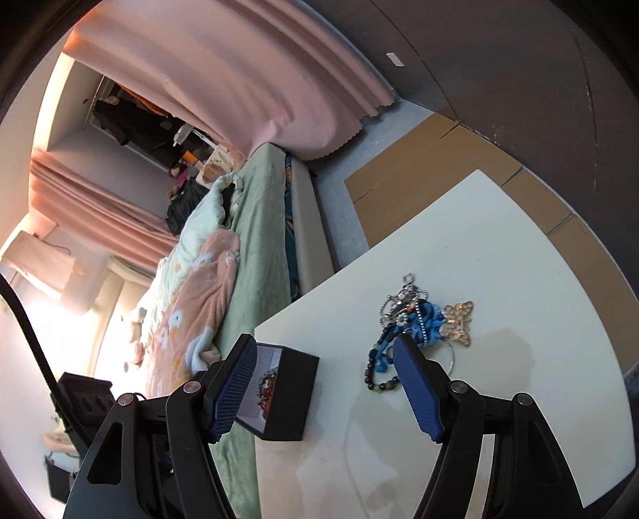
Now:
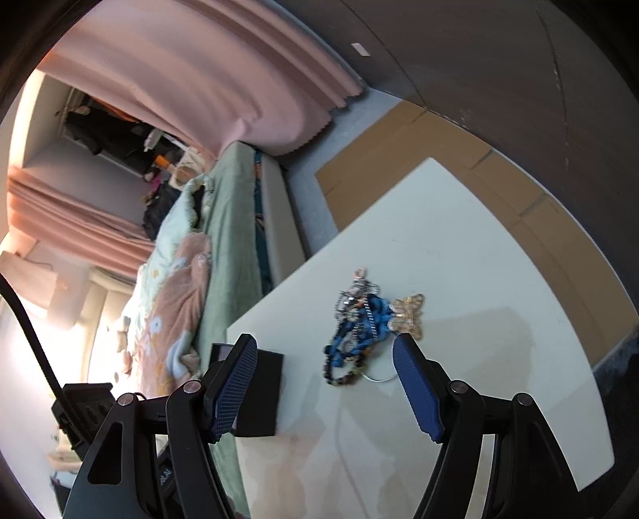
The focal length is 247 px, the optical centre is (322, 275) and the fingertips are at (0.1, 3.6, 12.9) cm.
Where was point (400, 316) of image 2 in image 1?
[451, 322]
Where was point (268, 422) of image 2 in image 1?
[297, 427]
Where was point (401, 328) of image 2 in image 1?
[451, 334]
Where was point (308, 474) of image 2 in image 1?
[334, 482]
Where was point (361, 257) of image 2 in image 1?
[408, 263]
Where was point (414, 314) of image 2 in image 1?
[463, 321]
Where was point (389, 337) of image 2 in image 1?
[437, 343]
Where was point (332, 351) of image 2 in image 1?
[377, 355]
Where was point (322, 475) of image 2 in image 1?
[350, 483]
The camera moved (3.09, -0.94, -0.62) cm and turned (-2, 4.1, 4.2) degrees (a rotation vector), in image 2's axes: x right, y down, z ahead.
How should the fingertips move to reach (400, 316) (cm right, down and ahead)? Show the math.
Match in image 1: (451, 322)
Lens distortion: too large to triangulate
Estimated depth ≈ 20.4 cm
Right of the camera ≈ 6.7 cm
Down from the camera ≈ 3.6 cm
From the fingertips = (right, down, depth) - fingertips = (6.7, 3.6, 20.4) - (0.1, 3.6, 12.9) = (6.6, 0.0, 7.5) cm
Would the fingertips close on that exact spot? no
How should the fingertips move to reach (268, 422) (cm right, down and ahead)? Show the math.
Match in image 1: (297, 427)
Lens distortion: too large to triangulate
Estimated depth ≈ 26.2 cm
Right of the camera ≈ -6.7 cm
Down from the camera ≈ 18.4 cm
From the fingertips = (right, down, depth) - fingertips = (-6.7, 18.4, 26.2) - (0.1, 3.6, 12.9) = (-6.8, 14.8, 13.3) cm
Would the fingertips close on that exact spot? no
